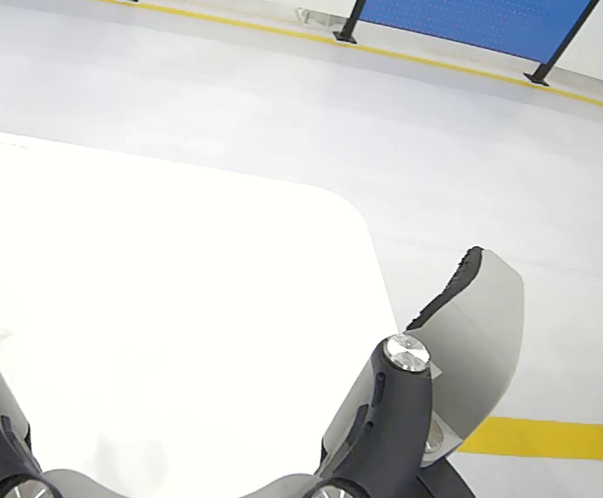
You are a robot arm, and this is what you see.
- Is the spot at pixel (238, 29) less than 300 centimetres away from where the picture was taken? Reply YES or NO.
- YES
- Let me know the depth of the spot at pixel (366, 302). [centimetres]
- about 37.9 centimetres
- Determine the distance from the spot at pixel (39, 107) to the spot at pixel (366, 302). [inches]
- about 59.7 inches
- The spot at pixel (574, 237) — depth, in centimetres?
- about 189.5 centimetres
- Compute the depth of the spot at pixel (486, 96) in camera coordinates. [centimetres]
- about 260.5 centimetres
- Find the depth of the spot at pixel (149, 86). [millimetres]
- about 1651 millimetres
